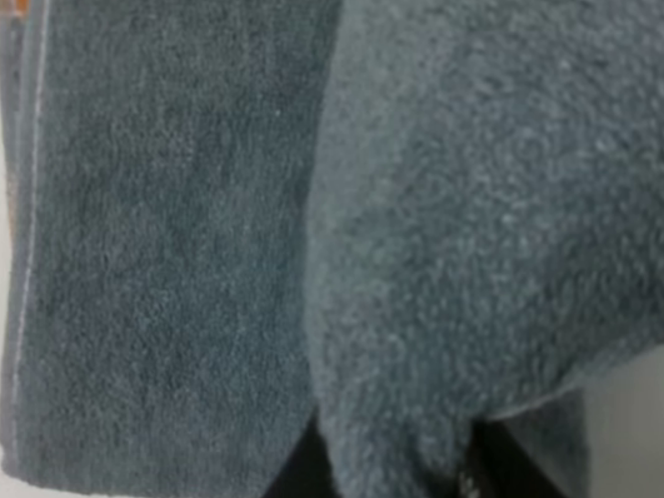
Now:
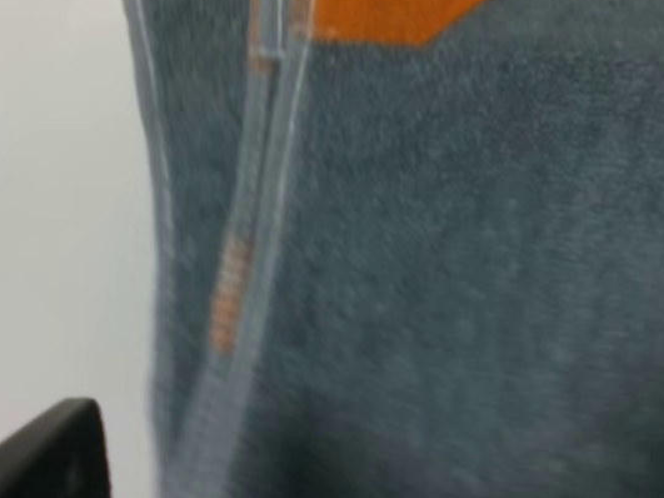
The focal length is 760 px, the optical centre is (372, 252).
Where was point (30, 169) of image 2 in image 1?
out of view
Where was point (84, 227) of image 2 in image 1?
out of view
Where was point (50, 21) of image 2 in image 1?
out of view
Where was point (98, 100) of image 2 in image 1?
out of view
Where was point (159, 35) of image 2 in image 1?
out of view
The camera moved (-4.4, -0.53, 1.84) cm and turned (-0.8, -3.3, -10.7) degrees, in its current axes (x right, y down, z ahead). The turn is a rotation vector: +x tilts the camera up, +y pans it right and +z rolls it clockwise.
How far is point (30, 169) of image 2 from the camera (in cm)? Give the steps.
In image 1: out of view, so can't triangulate
Depth by eye ~ 20.1 cm
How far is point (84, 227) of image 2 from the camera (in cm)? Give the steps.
In image 1: out of view, so can't triangulate
Depth by eye ~ 20.4 cm
